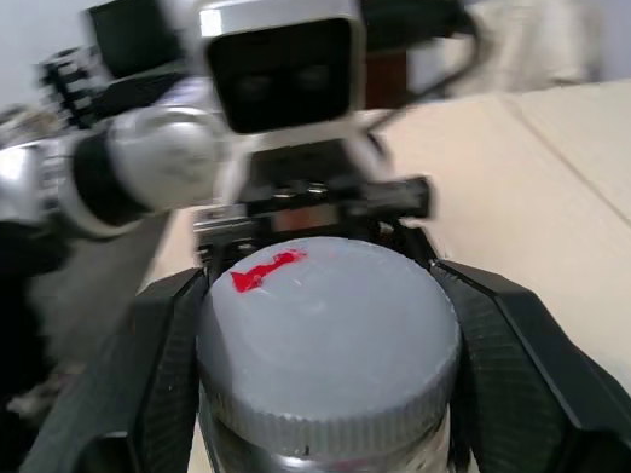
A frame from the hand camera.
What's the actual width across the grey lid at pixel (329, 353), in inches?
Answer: 1.7
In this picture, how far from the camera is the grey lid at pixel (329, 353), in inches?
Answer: 3.0
